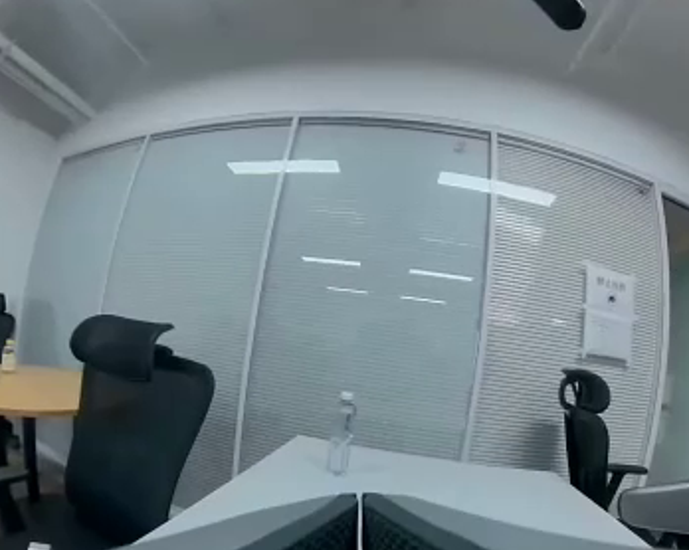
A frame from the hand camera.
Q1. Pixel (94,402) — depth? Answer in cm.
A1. around 66.5 cm

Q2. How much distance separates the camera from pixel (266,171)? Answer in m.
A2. around 1.659 m

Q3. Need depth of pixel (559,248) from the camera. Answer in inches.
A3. around 52.7 in

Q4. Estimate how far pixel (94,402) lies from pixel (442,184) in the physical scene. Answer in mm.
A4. around 1678 mm

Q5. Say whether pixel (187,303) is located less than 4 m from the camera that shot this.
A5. yes

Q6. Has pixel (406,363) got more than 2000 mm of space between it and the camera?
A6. no

